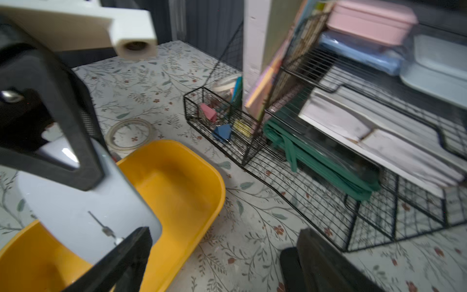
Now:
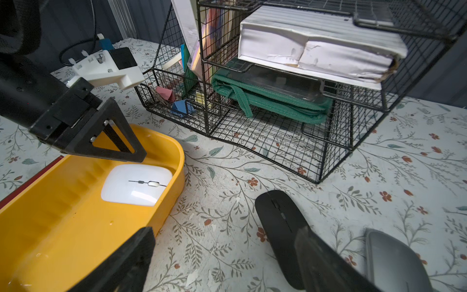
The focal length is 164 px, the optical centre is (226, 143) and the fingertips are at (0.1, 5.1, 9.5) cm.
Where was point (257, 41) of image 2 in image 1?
[324, 109]
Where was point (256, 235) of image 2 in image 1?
[276, 290]
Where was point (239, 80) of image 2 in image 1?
[290, 133]
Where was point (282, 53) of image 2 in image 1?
[345, 127]
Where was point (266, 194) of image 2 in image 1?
[294, 251]
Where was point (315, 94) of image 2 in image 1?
[362, 167]
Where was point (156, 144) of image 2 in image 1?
[198, 169]
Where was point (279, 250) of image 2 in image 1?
out of view
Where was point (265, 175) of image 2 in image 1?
[292, 227]
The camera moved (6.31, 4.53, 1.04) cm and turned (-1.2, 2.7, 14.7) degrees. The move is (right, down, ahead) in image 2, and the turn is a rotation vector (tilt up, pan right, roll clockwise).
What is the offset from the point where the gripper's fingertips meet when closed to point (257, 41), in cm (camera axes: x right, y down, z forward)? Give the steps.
Same point in image 1: (324, 109)
Lens distortion: small
Without the rotation = (324, 109) rotated by (1.2, -2.7, -14.7) degrees = (303, 84)
Shift in x = 303 - 257 = 46 px
Pixels from centre = 303 - 226 = 77 px
Depth = (focal length * move right - pixels from centre * move ahead) / shift = (164 * 6.31 - 77 * 1.04) / 46 = (1034.84 - 80.08) / 46 = 954.76 / 46 = 20.8 cm
Right of the camera: about 4.0 cm
Down from the camera: about -12.1 cm
From the fingertips = (right, down, depth) - fingertips = (4.0, -12.1, 20.8) - (0.1, 5.1, 9.5) = (3.9, -17.2, 11.3) cm
Between the fingers? no
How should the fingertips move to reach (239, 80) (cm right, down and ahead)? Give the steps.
Same point in image 1: (290, 133)
Lens distortion: small
Without the rotation = (290, 133) rotated by (1.2, -2.7, -14.7) degrees = (277, 115)
Shift in x = 277 - 239 = 38 px
Pixels from centre = 277 - 226 = 51 px
Depth = (focal length * move right - pixels from centre * move ahead) / shift = (164 * 6.31 - 51 * 1.04) / 38 = (1034.84 - 53.04) / 38 = 981.8 / 38 = 25.8 cm
Right of the camera: about 2.0 cm
Down from the camera: about -9.1 cm
From the fingertips = (right, down, depth) - fingertips = (2.0, -9.1, 25.8) - (0.1, 5.1, 9.5) = (1.9, -14.2, 16.3) cm
Between the fingers? no
